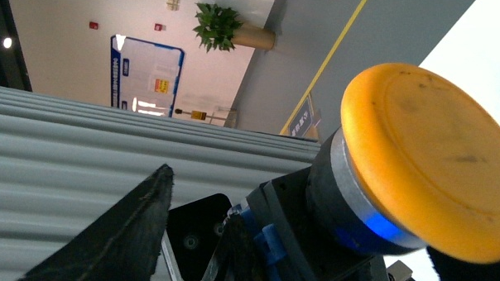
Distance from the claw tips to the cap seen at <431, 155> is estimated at 2 in.
